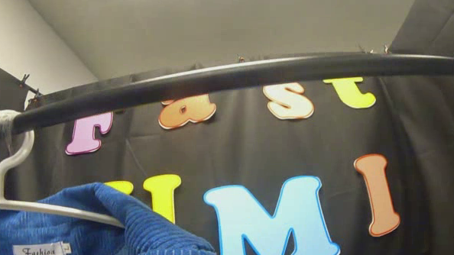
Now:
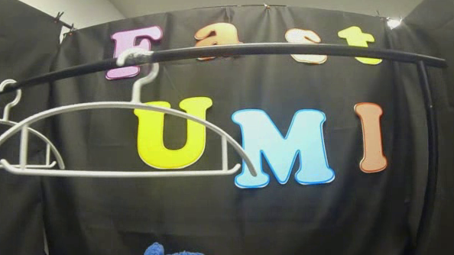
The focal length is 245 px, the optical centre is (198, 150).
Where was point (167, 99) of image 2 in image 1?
[129, 179]
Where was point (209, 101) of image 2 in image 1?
[177, 179]
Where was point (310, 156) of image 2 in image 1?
[307, 233]
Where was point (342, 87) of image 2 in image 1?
[337, 143]
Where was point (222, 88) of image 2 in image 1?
[193, 162]
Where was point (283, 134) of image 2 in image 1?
[270, 212]
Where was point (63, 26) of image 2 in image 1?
[29, 91]
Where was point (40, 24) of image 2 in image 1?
[3, 87]
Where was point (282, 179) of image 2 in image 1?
out of view
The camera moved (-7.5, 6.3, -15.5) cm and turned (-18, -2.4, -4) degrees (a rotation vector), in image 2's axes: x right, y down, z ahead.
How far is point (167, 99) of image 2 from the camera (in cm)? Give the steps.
In image 1: (129, 179)
Lens distortion: too large to triangulate
Estimated depth ≈ 95.6 cm
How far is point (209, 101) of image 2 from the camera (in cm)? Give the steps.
In image 1: (177, 179)
Lens distortion: too large to triangulate
Estimated depth ≈ 91.3 cm
